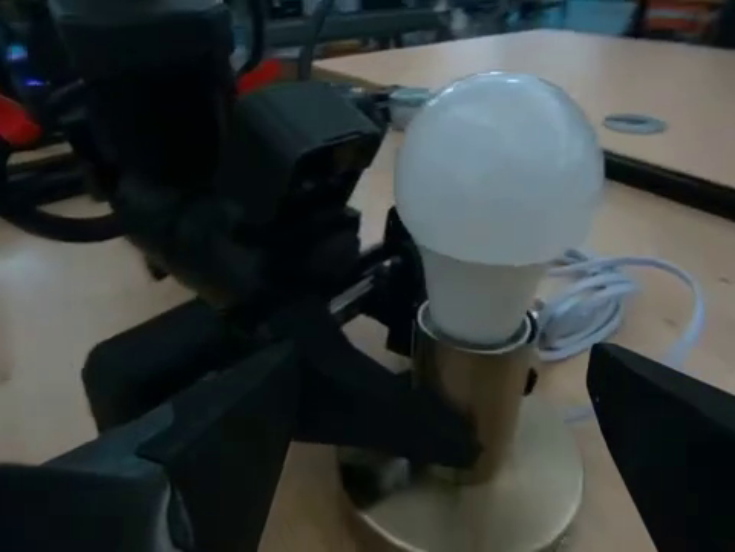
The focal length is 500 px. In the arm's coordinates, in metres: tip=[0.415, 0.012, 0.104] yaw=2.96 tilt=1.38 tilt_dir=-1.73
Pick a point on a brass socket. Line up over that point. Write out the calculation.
Brass socket: at (473, 399)
Spot straight below the gripper: below the image
Offset right in the image ≈ 0.013 m
Offset up in the image ≈ 0.040 m
Image right, in the arm's axes = (cos(yaw), sin(yaw)) = (cos(2.96), sin(2.96)) = (-0.984, 0.181)
Image up, in the arm's axes = (-sin(yaw), cos(yaw)) = (-0.181, -0.984)
Move = offset right × image right + offset up × image up = 0.013 × (-0.984, 0.181) + 0.040 × (-0.181, -0.984) = (-0.020, -0.037) m
Target = tip + move = (0.415, 0.012) + (-0.020, -0.037) = (0.395, -0.025) m
Distance to move = √((-0.020)² + (-0.037)²) = 0.042 m
Lined up before the move (within 0.02 m)? 0.042 ≥ 0.02, so no
